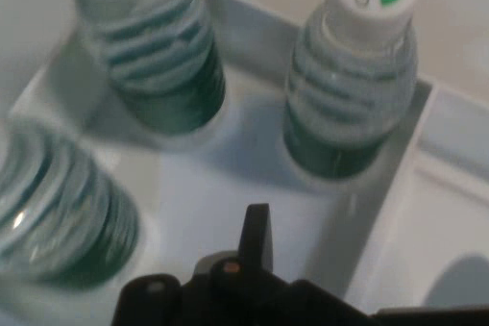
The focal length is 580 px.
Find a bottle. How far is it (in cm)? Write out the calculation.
Pixel: (354, 69)
Opposite edges: (292, 54), (416, 69)
Size in pixels = √((416 - 292)² + (69 - 54)²) = 125 px
True size ≈ 5.5 cm
Depth = focal length × true size / size in pixels = 580 × 5.5 / 125 = 25.5 cm
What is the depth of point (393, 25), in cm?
20.6
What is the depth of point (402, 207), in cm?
37.0
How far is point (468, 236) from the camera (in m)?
0.365
